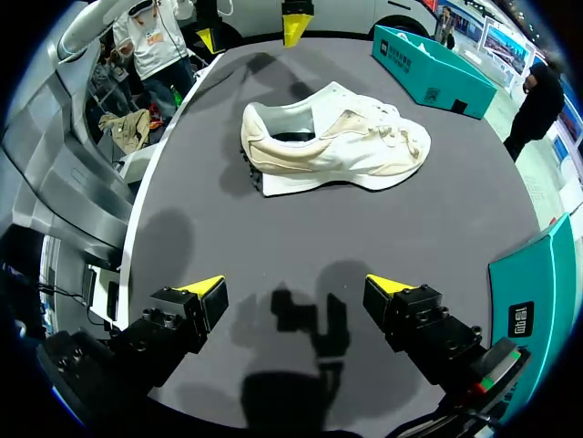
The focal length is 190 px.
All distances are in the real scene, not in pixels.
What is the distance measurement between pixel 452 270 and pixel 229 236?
323 mm

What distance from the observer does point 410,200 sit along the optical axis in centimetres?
25.3

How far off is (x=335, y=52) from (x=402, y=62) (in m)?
0.28

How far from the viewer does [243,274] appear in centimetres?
22.8

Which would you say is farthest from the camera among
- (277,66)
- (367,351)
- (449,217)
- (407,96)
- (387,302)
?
(277,66)

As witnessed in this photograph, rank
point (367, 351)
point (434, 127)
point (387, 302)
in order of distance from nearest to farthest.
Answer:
point (387, 302) → point (367, 351) → point (434, 127)

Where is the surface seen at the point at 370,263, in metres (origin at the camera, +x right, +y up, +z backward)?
(0.092, -0.066, -0.221)

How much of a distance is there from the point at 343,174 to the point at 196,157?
0.895ft

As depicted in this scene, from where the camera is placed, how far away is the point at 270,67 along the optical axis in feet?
1.60

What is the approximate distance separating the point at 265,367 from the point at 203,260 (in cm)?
16.3

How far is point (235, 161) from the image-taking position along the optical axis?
0.31 meters

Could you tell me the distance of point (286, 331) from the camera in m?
0.19

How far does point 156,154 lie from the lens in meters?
0.36

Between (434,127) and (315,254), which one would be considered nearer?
(315,254)

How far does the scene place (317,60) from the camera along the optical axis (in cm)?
48.9

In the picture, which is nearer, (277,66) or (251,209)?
(251,209)

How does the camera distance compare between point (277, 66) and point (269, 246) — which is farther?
point (277, 66)

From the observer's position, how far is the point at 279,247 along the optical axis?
0.787 ft

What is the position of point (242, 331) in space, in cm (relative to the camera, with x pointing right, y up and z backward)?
(-6.4, -14.8, -19.5)

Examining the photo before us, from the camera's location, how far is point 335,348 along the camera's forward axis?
0.18m

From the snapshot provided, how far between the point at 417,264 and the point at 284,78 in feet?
1.69

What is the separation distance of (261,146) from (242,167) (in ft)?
0.34

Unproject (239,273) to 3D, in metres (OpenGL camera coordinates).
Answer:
(-0.072, -0.080, -0.228)
